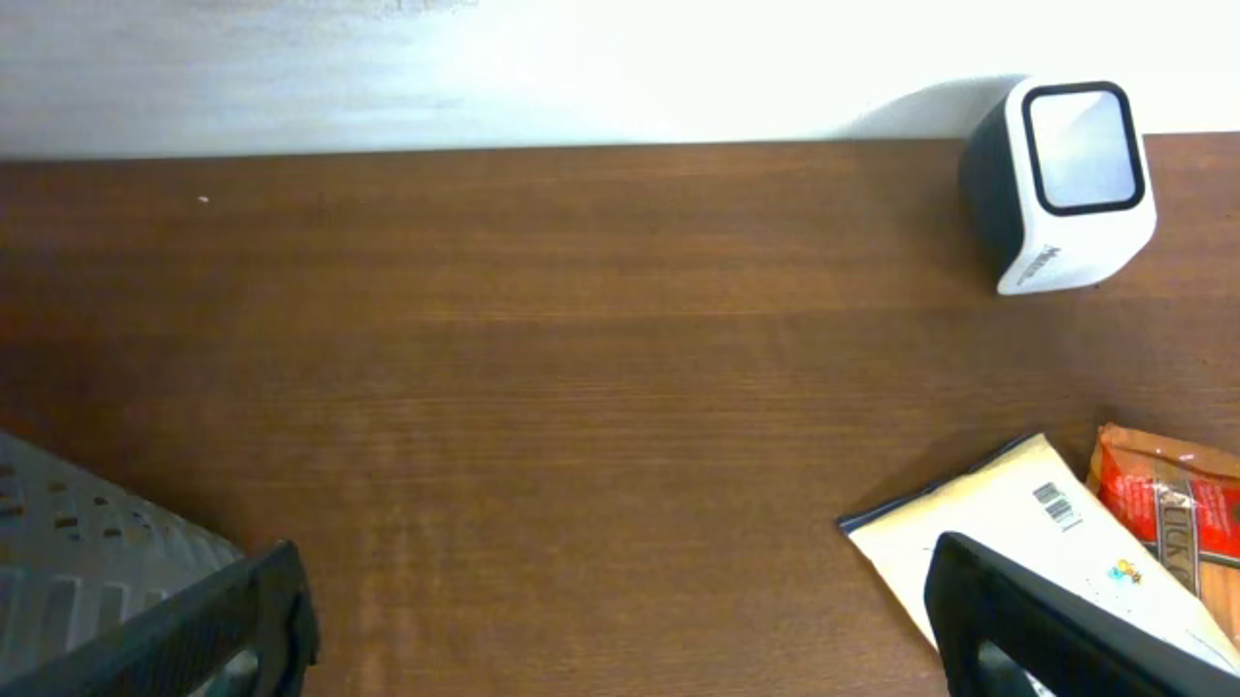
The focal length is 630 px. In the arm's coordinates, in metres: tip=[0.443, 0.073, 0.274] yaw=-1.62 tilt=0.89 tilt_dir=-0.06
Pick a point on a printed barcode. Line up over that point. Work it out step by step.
Printed barcode: at (1049, 494)
Spot straight below the gripper: (614, 623)
Error right in the image ≈ 0.243 m
Error up in the image ≈ 0.067 m
Image right, in the arm's axes = (cos(yaw), sin(yaw)) = (cos(-1.62), sin(-1.62)) = (-0.049, -0.999)
Image up, in the arm's axes = (-sin(yaw), cos(yaw)) = (0.999, -0.049)
Move = error right * image right + error up * image up = 0.243 * (-0.049, -0.999) + 0.067 * (0.999, -0.049) = (0.055, -0.246) m
Goal = tip + move = (0.443, 0.073) + (0.055, -0.246) = (0.498, -0.173) m
Length of the move = sqrt(0.055^2 + (-0.246)^2) = 0.252 m
Lined up before moving (within 0.02 m)? 0.252 >= 0.02, so no
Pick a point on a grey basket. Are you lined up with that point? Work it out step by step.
Grey basket: at (101, 552)
Spot straight below the gripper: (614, 623)
Error right in the image ≈ -0.180 m
Error up in the image ≈ 0.016 m
Image right, in the arm's axes = (cos(yaw), sin(yaw)) = (cos(-1.62), sin(-1.62)) = (-0.049, -0.999)
Image up, in the arm's axes = (-sin(yaw), cos(yaw)) = (0.999, -0.049)
Move = error right * image right + error up * image up = -0.180 * (-0.049, -0.999) + 0.016 * (0.999, -0.049) = (0.025, 0.179) m
Goal = tip + move = (0.443, 0.073) + (0.025, 0.179) = (0.468, 0.252) m
Length of the move = sqrt(0.025^2 + 0.179^2) = 0.181 m
Lined up (within 0.02 m)? 0.181 >= 0.02, so no
